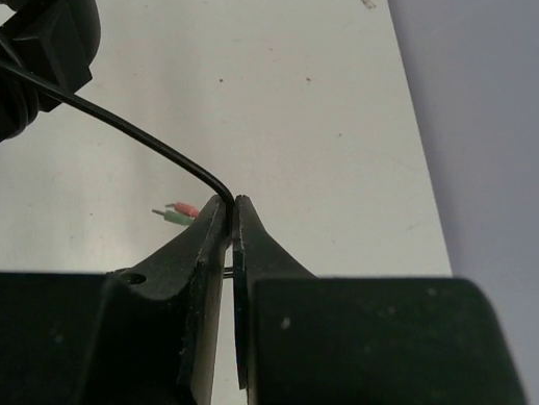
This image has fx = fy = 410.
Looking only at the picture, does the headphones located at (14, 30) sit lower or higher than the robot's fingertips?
Higher.
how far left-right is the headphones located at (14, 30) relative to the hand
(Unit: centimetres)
6.0 cm to the left.
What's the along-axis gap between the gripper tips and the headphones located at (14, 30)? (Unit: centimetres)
Approximately 1.9 cm.
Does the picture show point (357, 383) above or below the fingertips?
Below.
